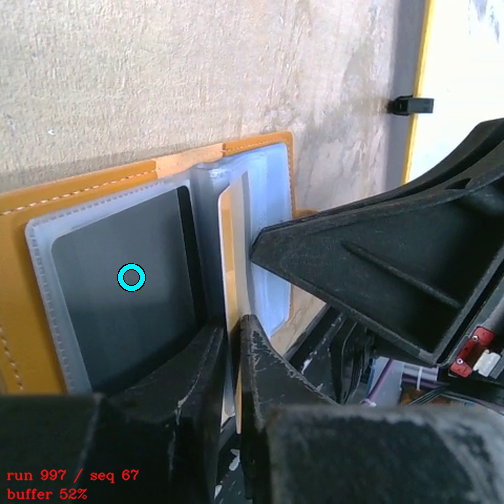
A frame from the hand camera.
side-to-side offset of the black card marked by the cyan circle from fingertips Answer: left by 2.7 cm
